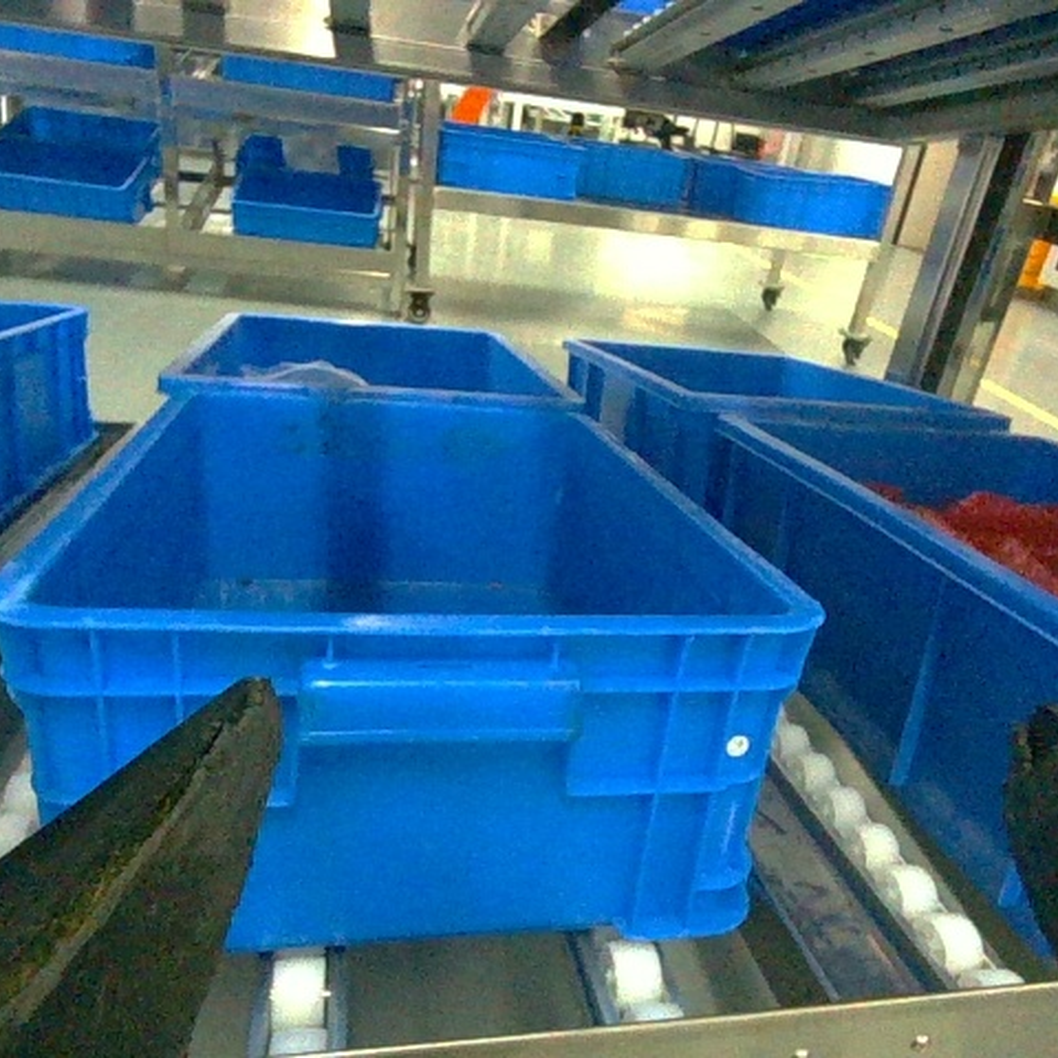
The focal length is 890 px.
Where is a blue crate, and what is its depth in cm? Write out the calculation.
Location: (521, 651)
Edge pixels: (3, 671), (796, 671)
Span in the image = 796 − 3 = 793 px
Actual span ≈ 30.0 cm
Distance from the camera = focal length × actual span / span in the image = 890 × 30.0 / 793 = 33.7 cm
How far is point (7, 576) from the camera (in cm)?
32.5
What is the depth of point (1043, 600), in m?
0.414
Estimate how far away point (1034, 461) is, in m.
0.855
